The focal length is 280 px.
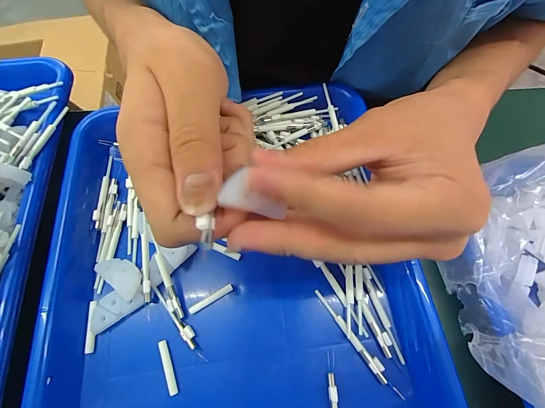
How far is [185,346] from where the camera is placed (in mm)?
196

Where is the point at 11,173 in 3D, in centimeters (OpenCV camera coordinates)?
(-18.9, -2.2, 20.6)

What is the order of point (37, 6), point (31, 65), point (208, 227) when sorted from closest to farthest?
point (208, 227) → point (31, 65) → point (37, 6)

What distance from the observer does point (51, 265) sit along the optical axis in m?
0.19

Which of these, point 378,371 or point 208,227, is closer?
point 208,227

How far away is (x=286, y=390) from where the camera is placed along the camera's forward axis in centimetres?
18.5

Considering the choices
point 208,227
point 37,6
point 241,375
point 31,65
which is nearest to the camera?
point 208,227

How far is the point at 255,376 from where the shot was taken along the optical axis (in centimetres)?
19.0

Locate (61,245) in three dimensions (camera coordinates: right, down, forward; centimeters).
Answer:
(-14.9, 2.9, 20.1)

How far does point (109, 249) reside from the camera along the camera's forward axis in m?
0.22

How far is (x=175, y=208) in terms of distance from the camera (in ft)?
0.39

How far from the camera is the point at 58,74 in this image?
0.846 ft

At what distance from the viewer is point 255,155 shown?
12.5 centimetres

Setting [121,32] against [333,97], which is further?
[333,97]

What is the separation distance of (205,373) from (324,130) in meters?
0.21

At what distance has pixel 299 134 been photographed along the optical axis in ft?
0.80

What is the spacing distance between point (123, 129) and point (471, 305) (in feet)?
0.69

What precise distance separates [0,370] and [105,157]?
0.540 ft

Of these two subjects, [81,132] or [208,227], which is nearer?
[208,227]

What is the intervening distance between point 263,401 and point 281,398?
0.038 feet

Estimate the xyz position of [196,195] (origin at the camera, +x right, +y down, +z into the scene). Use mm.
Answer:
(-31, -4, 115)

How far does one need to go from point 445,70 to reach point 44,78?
34.2 cm

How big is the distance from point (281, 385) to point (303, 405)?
0.68 inches
